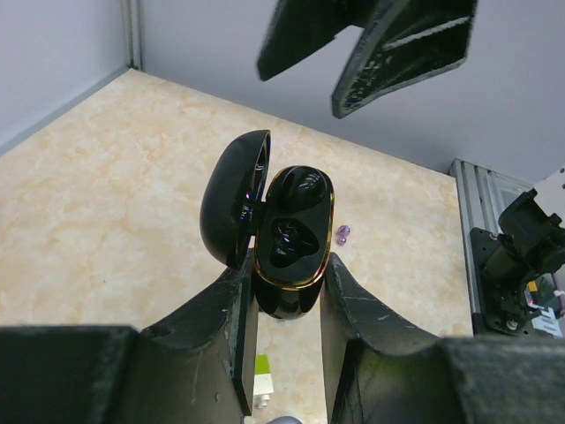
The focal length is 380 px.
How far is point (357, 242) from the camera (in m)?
0.58
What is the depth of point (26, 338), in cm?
3.4
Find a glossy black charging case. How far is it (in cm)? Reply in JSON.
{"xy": [288, 221], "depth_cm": 11.9}
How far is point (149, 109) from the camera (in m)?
0.70
